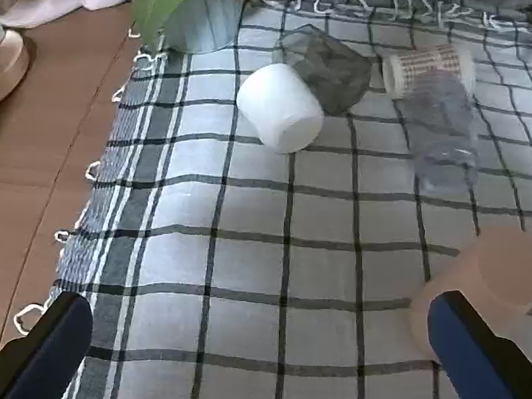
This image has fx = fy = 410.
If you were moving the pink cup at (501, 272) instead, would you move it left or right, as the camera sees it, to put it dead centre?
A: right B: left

B: left

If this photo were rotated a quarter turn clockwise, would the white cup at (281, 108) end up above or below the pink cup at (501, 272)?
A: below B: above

B: above

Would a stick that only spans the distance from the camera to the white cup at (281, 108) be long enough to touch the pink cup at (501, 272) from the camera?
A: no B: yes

B: yes

